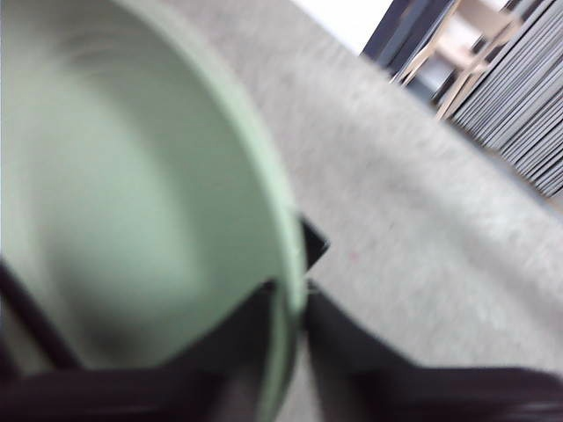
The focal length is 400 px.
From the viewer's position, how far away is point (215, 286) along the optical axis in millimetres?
163

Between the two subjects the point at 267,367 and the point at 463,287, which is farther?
the point at 463,287

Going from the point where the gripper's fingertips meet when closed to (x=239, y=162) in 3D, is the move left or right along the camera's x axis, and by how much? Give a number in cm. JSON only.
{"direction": "left", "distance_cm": 1.9}

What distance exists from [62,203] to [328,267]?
0.826ft

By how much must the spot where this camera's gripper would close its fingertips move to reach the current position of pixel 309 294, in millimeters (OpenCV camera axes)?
(6, -3, -17)

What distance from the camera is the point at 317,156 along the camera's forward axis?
1.637 ft

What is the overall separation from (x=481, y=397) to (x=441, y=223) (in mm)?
508

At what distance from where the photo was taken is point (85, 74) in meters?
0.17

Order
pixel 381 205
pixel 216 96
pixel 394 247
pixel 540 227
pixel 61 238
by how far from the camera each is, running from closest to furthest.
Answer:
pixel 216 96 < pixel 61 238 < pixel 394 247 < pixel 381 205 < pixel 540 227

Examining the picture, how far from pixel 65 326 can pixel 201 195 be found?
0.277ft

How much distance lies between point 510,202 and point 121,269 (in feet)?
2.21

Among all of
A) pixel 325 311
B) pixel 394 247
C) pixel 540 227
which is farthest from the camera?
pixel 540 227

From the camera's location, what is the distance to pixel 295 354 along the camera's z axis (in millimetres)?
125

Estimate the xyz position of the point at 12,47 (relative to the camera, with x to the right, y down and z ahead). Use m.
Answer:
(-0.115, -0.069, 0.166)

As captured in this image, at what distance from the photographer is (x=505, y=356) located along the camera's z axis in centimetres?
41.3

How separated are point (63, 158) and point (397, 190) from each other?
17.00 inches

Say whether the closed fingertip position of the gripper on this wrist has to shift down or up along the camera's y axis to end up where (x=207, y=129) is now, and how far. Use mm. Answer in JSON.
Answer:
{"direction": "up", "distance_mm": 60}

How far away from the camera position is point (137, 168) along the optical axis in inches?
6.76

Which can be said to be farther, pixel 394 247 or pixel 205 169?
pixel 394 247

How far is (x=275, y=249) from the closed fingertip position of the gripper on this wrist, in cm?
2.2

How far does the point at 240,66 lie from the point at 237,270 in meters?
0.46

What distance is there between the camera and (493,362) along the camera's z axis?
1.307 feet

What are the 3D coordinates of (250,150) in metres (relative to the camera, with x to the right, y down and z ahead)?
(-0.015, -0.024, 0.156)

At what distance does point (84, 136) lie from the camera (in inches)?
6.87

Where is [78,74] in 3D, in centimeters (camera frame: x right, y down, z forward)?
(-8.9, -5.8, 17.0)

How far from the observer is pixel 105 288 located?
17.5 centimetres

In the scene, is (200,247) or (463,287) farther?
(463,287)
